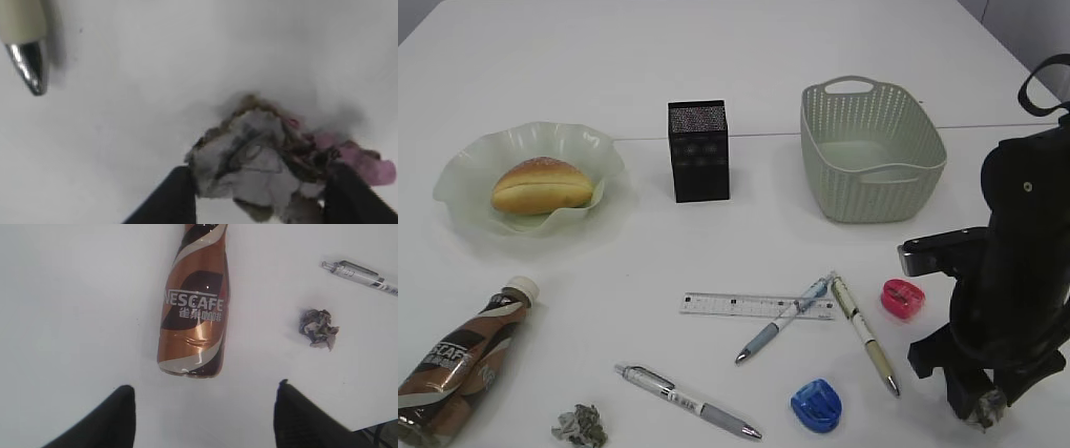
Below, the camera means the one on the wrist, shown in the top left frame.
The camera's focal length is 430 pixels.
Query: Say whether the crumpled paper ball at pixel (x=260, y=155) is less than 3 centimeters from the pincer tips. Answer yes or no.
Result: Yes.
